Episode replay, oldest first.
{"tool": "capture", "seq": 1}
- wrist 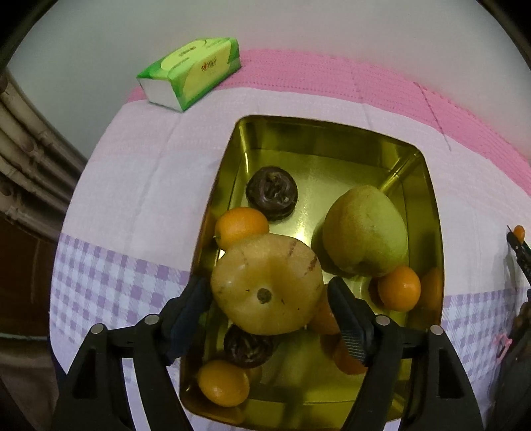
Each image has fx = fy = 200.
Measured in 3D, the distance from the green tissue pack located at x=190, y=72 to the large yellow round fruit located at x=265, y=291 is 262mm.
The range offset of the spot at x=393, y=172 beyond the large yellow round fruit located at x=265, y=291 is 78mm.
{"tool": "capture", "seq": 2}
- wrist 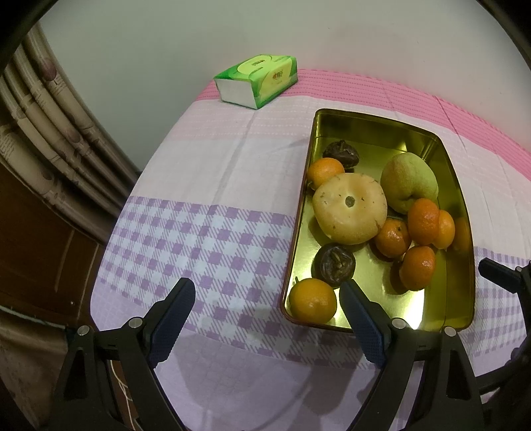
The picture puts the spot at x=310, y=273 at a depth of 180mm.
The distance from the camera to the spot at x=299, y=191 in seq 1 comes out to 184mm.
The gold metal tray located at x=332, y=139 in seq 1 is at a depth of 168mm.
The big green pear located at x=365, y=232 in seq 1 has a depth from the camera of 108mm.
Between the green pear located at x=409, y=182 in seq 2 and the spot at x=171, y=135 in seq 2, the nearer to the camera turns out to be the green pear located at x=409, y=182 in seq 2.
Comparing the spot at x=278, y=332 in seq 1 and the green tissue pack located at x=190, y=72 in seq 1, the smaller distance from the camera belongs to the spot at x=278, y=332 in seq 1.
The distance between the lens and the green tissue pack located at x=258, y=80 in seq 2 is 264mm.
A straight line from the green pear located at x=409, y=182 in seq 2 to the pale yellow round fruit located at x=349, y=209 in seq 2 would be 67mm long.
